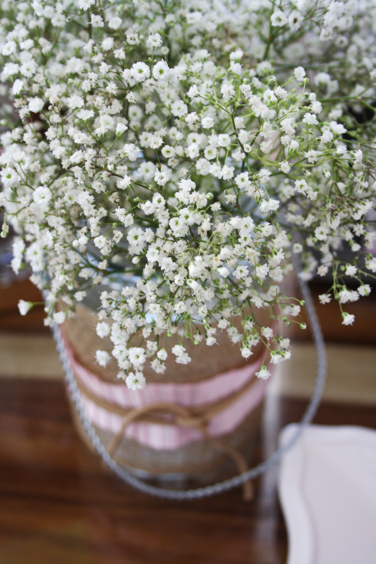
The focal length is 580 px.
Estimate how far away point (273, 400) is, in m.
0.355
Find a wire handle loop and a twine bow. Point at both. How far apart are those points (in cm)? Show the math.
Wire handle loop: at (235, 479), depth: about 27.8 cm
Twine bow: at (177, 419), depth: about 26.3 cm
Gap across the image: about 4.3 cm
Depth gap = 27.8 - 26.3 = 1.5 cm
Distance = sqrt(gap across the image^2 + depth gap^2) = sqrt(4.3^2 + 1.5^2) = 4.6 cm
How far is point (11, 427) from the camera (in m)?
0.339
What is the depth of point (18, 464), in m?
0.320
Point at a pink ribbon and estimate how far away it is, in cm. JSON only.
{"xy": [171, 396], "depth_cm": 25.9}
